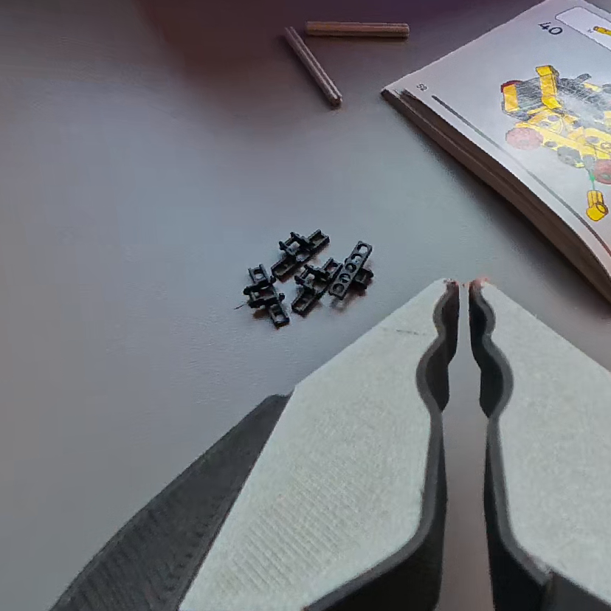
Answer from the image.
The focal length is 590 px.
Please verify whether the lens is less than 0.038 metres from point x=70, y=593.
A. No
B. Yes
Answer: A. No
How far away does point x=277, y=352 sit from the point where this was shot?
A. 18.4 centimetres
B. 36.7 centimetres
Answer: A. 18.4 centimetres
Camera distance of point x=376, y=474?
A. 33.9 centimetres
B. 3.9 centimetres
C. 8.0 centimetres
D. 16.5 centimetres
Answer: C. 8.0 centimetres
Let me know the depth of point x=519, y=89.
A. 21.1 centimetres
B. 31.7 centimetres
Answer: A. 21.1 centimetres
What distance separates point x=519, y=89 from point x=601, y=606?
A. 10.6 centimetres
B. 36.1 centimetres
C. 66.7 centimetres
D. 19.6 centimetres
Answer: D. 19.6 centimetres
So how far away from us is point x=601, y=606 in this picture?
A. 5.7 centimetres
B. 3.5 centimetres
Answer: A. 5.7 centimetres
